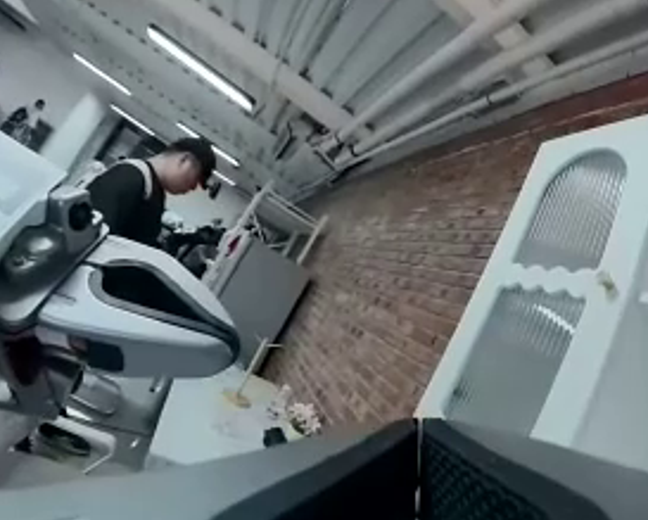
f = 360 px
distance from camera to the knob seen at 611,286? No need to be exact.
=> approx. 0.36 m
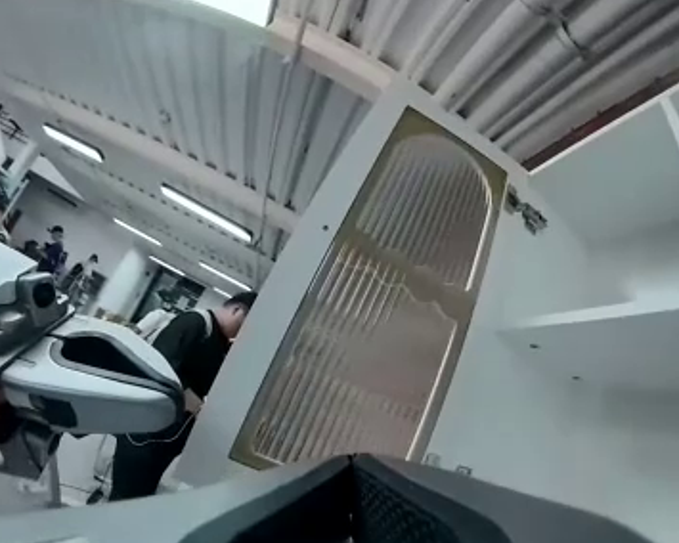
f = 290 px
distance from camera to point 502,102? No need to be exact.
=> approx. 0.98 m
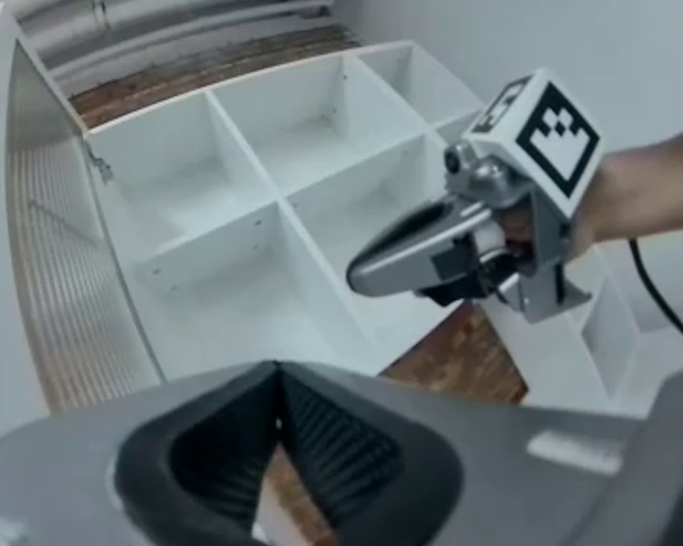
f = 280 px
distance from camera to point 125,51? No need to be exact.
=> approx. 0.70 m
